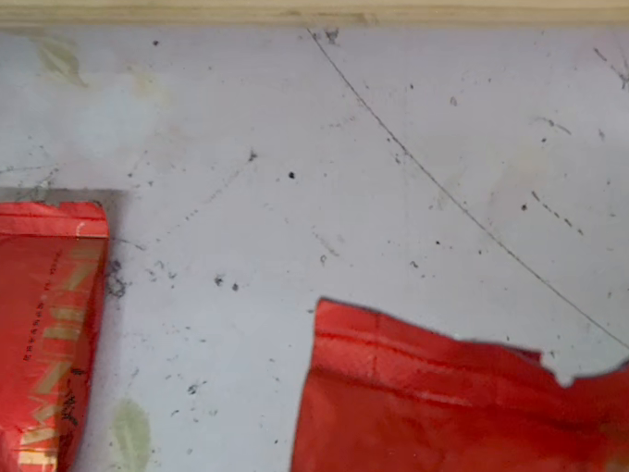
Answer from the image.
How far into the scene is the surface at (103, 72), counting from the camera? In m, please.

around 0.26 m

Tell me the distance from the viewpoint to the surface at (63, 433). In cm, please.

around 22 cm

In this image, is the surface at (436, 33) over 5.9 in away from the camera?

yep

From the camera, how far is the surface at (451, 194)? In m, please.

around 0.21 m

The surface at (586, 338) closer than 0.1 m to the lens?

nope

